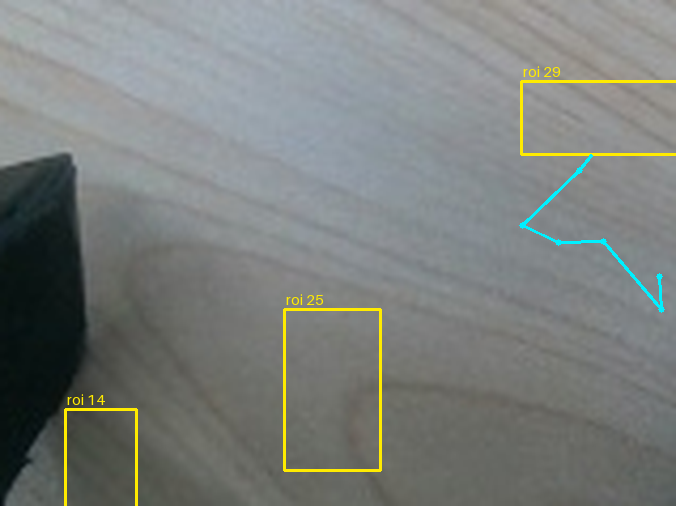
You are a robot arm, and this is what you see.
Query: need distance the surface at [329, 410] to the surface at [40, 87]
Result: 5.5 cm
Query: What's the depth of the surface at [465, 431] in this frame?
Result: 9.9 cm
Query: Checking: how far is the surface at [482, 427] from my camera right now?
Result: 10.0 cm
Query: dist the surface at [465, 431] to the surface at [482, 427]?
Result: 0.2 cm
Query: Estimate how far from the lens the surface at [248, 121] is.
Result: 11.4 cm
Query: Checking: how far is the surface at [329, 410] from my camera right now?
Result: 10.1 cm
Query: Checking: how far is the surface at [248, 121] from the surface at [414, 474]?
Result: 4.6 cm
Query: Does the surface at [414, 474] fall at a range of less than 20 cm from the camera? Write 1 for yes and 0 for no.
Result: 1
